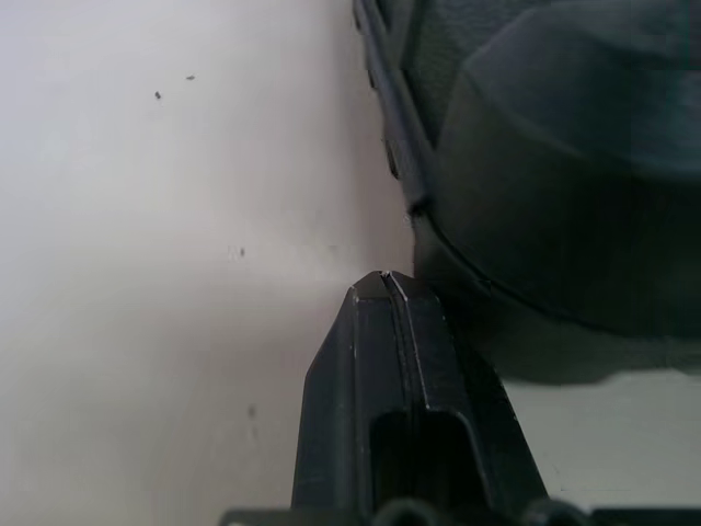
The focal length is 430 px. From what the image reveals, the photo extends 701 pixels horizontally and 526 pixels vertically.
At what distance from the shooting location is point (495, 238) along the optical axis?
0.06m

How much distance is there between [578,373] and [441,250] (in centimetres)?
3.6

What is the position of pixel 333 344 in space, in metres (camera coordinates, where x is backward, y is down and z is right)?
(-0.068, 0.012, -0.003)

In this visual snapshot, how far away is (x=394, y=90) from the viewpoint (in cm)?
9.8

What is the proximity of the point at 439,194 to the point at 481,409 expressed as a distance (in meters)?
0.03

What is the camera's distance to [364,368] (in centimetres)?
6.0

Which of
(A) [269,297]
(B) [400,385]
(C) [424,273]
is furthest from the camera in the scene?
(A) [269,297]

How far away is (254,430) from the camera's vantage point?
8.7cm

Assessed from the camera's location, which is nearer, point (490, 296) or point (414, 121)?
point (490, 296)

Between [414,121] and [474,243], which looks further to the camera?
[414,121]

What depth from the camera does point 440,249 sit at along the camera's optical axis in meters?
0.07

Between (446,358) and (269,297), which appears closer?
(446,358)

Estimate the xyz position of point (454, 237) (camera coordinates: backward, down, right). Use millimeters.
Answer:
(-69, -4, 17)

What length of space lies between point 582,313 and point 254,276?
0.07 meters

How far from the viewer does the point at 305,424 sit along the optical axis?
0.195ft

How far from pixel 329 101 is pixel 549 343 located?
4.13 inches

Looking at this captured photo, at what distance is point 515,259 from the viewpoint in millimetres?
62

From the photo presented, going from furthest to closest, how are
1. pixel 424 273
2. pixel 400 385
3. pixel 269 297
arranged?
pixel 269 297 > pixel 424 273 > pixel 400 385

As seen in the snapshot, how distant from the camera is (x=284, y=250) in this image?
111 millimetres

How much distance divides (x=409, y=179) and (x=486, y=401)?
0.04 meters

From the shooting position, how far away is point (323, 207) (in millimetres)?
118

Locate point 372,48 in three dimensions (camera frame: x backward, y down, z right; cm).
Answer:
(-11.0, -5.5, 0.6)
